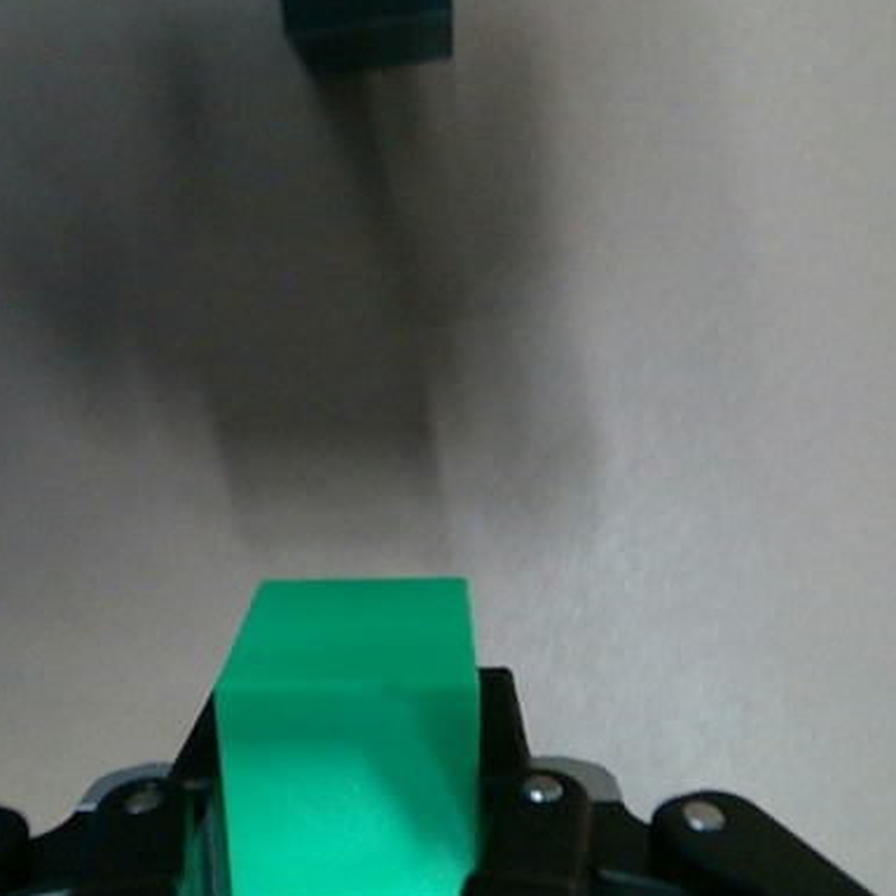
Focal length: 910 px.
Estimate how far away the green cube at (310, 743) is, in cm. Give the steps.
Physical span ≈ 3.5 cm
Endpoints: (218, 743), (478, 743)
Span in pixels = 478 - 218 = 260 px
Depth = focal length * physical span / span in pixels = 910 * 3.5 / 260 = 12.2 cm
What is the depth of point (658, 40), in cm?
20.9
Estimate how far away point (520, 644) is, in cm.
22.2
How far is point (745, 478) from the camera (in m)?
0.217
